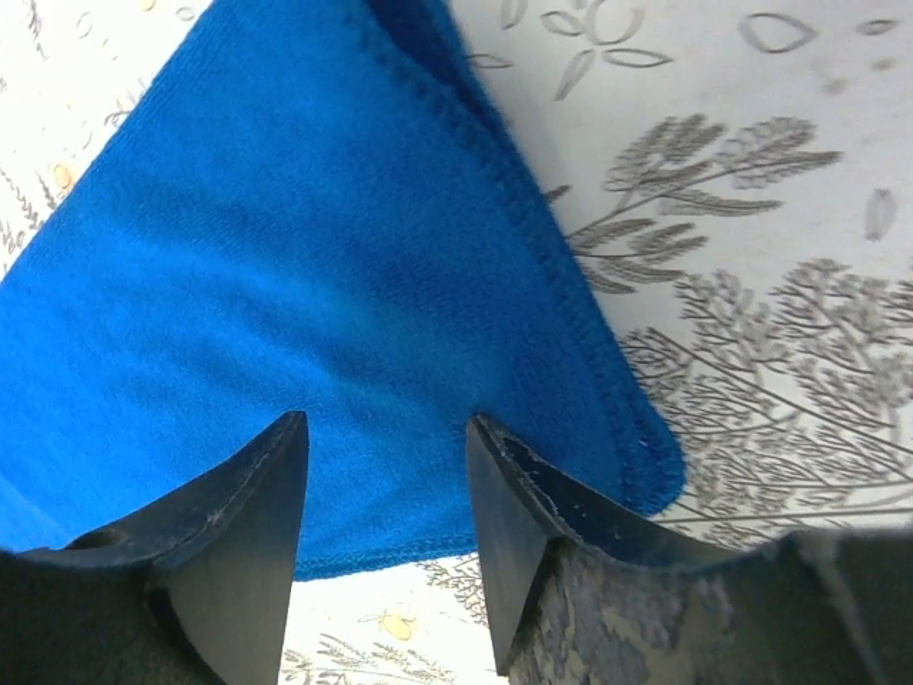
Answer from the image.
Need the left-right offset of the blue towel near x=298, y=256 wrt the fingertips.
Left 0.9 inches
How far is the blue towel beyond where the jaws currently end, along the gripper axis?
1.4 inches
